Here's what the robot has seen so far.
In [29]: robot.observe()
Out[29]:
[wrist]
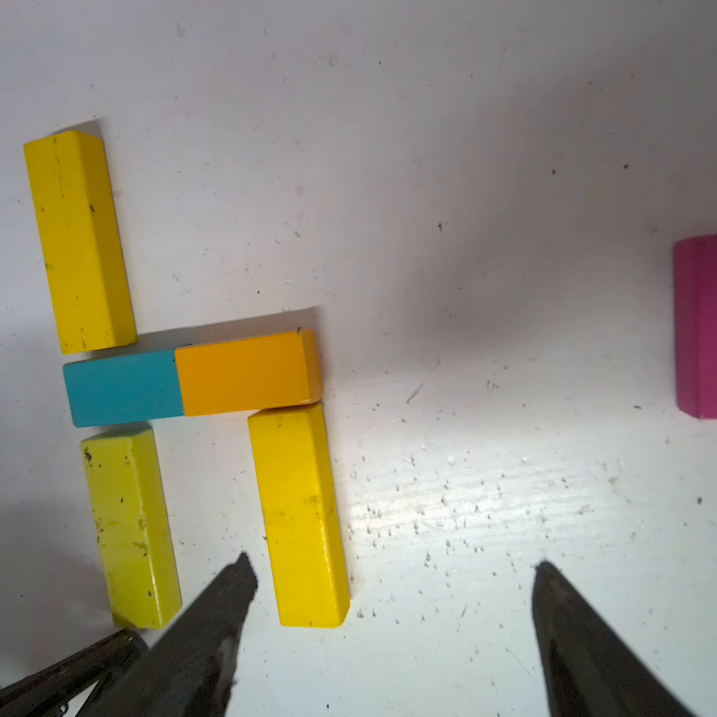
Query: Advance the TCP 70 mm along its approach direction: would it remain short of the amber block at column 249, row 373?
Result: yes
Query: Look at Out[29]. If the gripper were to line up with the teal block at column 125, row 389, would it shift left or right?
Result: left
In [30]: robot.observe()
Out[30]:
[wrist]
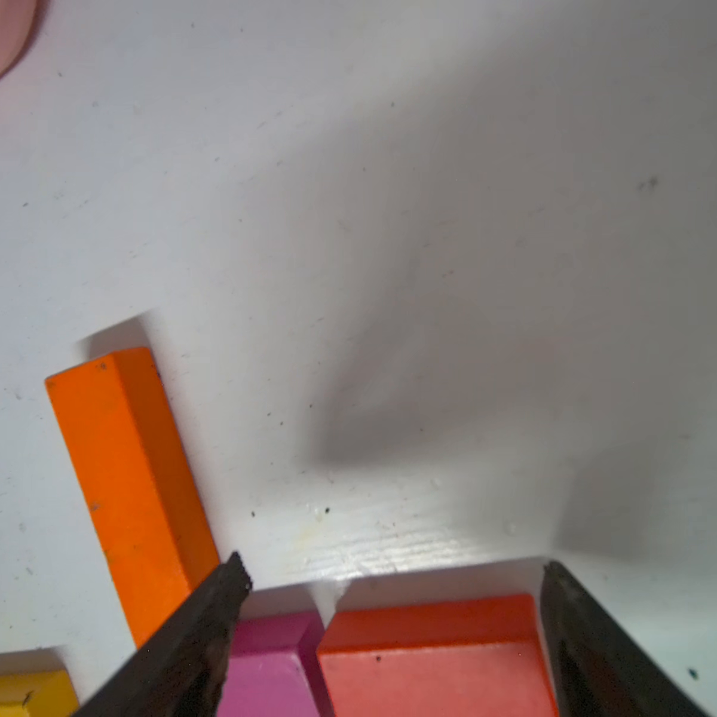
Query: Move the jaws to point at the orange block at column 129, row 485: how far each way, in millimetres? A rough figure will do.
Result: left 76 mm and up 2 mm
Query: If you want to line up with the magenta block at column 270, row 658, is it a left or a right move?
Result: left
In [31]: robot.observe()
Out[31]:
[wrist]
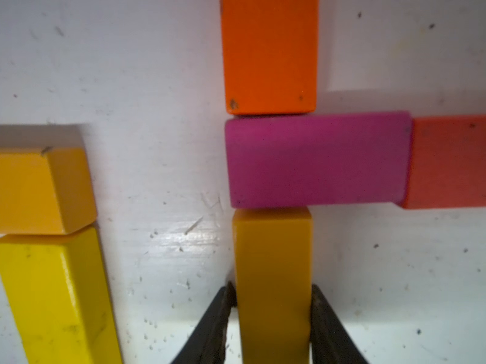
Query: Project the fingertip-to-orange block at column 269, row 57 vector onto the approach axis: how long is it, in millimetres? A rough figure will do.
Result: 8 mm
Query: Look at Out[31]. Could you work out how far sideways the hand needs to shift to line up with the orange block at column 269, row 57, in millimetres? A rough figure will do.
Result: right 1 mm
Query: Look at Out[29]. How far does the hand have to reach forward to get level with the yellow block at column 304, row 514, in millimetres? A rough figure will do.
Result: 62 mm
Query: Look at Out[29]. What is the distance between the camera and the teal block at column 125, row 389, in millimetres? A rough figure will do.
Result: 180 mm
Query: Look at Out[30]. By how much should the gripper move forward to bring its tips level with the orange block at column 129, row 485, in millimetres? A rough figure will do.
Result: 28 mm
